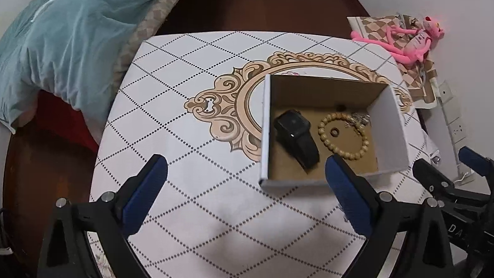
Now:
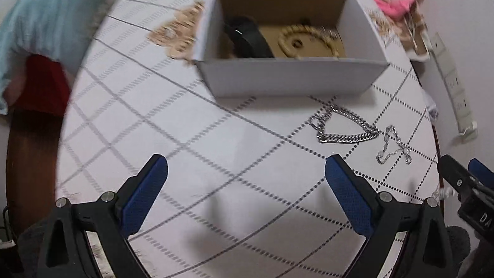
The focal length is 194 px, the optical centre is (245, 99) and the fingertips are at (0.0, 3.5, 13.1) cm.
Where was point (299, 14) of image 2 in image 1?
[337, 101]
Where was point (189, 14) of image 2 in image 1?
[228, 85]
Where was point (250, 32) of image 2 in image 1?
[302, 137]
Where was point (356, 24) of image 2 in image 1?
[388, 119]
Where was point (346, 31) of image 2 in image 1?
[377, 119]
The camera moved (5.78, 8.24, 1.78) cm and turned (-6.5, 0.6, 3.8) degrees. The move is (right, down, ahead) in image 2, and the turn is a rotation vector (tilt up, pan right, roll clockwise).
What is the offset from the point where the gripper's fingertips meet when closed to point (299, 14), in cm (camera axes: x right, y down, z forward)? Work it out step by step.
In image 1: (337, 101)
Lens distortion: too large to triangulate
Depth ≈ 24.2 cm
Right of the camera ≈ 7.5 cm
Down from the camera ≈ -11.7 cm
Offset = (right, down, depth) − fingertips = (7.5, -11.7, 24.2) − (0.0, 3.5, 13.1) = (7.5, -15.2, 11.1) cm
Would closing now pinch that exact spot? no
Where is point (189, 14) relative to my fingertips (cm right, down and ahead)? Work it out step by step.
In image 1: (228, 85)
Lens distortion: too large to triangulate
Depth ≈ 28.4 cm
Right of the camera ≈ -9.1 cm
Down from the camera ≈ -13.9 cm
Offset = (right, down, depth) − fingertips = (-9.1, -13.9, 28.4) − (0.0, 3.5, 13.1) = (-9.1, -17.4, 15.3) cm
Would closing now pinch that exact spot? no
